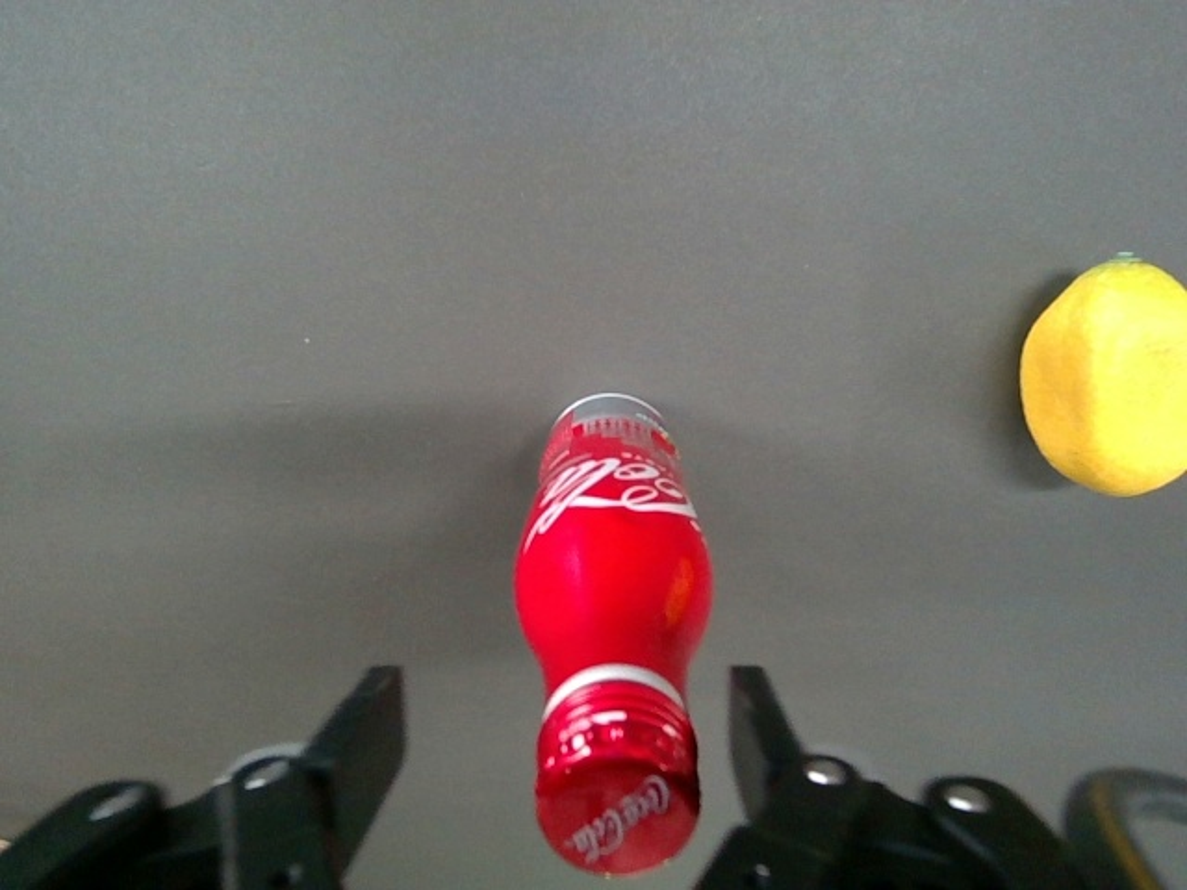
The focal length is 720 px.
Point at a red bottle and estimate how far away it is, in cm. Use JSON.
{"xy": [612, 566], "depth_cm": 15.9}
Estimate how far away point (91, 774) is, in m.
0.327
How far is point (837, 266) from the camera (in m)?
0.273
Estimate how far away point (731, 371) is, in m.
0.283
